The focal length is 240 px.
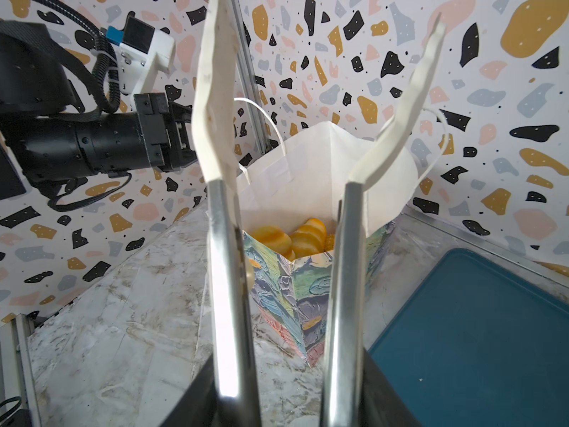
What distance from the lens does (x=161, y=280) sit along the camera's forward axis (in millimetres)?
534

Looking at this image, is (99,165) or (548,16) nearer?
(99,165)

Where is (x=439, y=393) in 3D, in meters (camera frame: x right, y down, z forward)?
(0.213, 0.230, 0.324)

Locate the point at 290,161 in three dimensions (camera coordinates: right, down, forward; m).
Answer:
(0.009, -0.067, 0.331)

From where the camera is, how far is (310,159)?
35.0 centimetres

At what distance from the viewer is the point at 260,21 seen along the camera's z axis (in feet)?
1.861

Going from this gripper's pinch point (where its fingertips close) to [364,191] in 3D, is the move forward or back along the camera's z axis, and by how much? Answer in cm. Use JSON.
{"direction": "back", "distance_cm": 1.9}

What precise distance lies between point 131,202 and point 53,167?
42.2cm

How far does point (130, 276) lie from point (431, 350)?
0.610m

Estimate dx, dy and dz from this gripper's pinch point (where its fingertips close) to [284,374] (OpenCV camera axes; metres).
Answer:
(-0.001, 0.186, 0.284)

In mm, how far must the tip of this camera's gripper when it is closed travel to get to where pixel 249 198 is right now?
225

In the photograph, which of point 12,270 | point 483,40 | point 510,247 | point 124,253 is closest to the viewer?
point 483,40

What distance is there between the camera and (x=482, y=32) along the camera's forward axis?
32.4 centimetres

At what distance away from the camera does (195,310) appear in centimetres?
47.6

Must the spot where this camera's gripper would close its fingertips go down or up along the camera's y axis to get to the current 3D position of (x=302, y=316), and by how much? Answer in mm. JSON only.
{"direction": "down", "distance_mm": 53}

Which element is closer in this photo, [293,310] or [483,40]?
[293,310]

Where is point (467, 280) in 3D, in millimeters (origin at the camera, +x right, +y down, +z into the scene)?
(324, 111, 415)

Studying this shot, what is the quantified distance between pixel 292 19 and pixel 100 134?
0.461 metres

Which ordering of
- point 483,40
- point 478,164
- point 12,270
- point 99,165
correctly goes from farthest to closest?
point 12,270, point 478,164, point 483,40, point 99,165

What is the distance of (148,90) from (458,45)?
0.433 m

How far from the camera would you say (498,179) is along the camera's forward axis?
413 millimetres

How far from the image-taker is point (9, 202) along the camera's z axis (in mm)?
462

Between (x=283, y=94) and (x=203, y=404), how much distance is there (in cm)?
68.6

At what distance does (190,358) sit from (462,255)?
0.525 m

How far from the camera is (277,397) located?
360 mm

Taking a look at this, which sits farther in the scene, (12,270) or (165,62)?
(12,270)

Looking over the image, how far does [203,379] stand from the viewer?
0.071 metres
